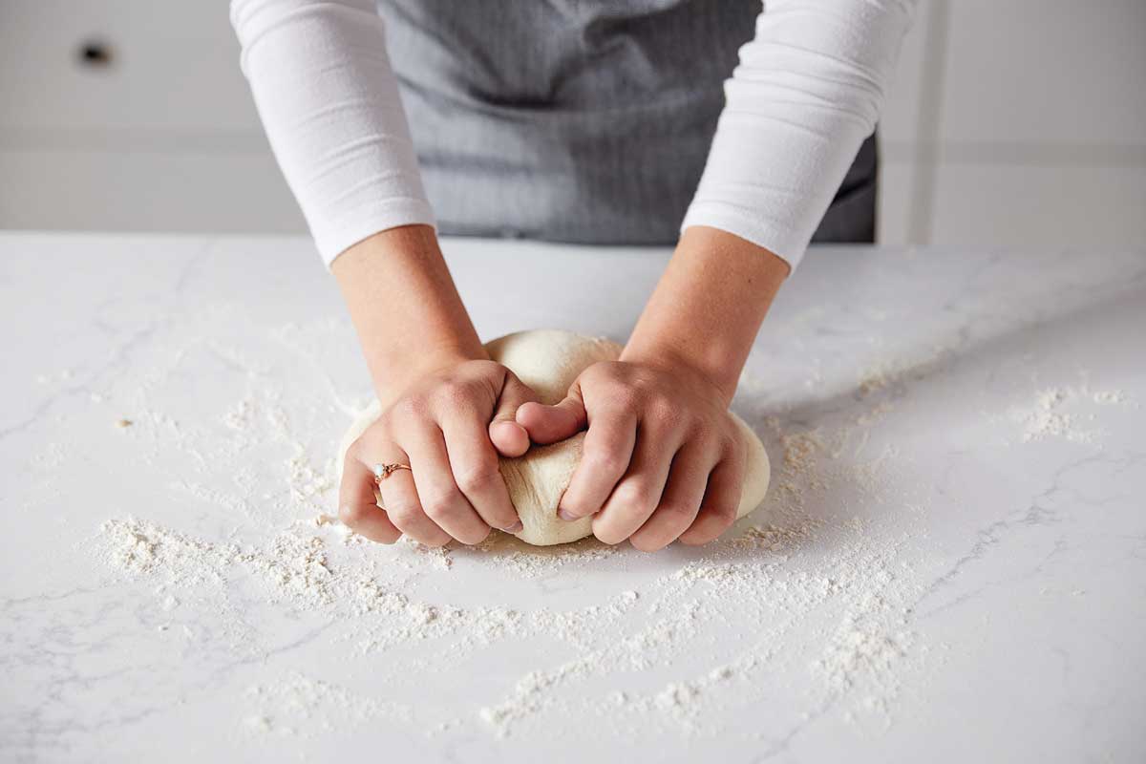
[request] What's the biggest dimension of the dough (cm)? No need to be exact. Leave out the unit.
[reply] 19
